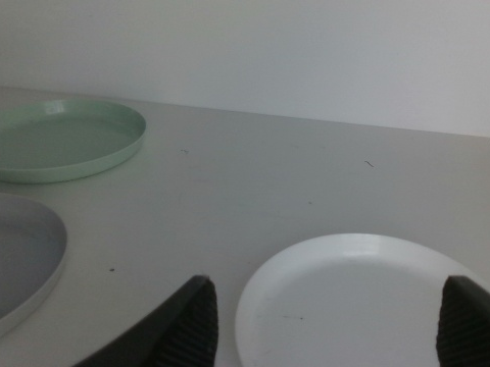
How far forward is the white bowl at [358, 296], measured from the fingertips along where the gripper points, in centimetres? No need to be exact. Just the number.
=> 20
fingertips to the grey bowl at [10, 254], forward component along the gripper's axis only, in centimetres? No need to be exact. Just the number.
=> 22
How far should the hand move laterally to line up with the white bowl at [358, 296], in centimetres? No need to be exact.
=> right by 3
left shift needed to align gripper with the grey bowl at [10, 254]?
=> Yes.
